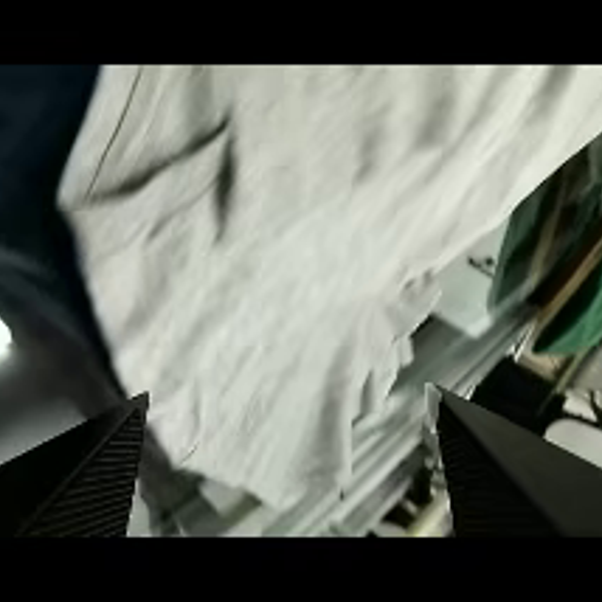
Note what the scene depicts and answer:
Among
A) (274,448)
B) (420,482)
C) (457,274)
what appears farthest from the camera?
(420,482)

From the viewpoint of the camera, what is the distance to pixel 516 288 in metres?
0.765

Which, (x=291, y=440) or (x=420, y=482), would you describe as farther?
(x=420, y=482)

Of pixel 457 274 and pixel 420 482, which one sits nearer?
pixel 457 274

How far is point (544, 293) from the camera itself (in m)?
0.936

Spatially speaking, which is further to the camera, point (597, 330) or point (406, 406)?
point (597, 330)

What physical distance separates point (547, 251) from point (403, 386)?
1.123 feet

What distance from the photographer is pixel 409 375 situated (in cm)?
58.1

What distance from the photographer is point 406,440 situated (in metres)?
0.645

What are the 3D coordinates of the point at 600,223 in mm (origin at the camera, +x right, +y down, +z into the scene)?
(380, -98, 868)

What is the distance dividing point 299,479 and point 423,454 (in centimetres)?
34.1

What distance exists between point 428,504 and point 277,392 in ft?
1.718

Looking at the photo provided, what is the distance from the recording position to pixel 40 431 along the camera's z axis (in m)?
0.296

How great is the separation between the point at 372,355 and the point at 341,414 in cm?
4.8

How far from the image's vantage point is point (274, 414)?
0.398 meters

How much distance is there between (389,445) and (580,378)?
2.729 m

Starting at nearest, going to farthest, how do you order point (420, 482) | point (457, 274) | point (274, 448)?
point (274, 448), point (457, 274), point (420, 482)

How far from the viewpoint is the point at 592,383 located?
120.39 inches

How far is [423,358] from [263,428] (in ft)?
0.773

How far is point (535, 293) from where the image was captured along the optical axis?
93.0 centimetres

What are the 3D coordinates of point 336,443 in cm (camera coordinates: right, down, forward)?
(2.5, 10.2, 48.5)

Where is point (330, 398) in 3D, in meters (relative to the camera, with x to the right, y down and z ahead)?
(0.019, 0.064, 0.443)

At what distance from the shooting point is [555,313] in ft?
3.079
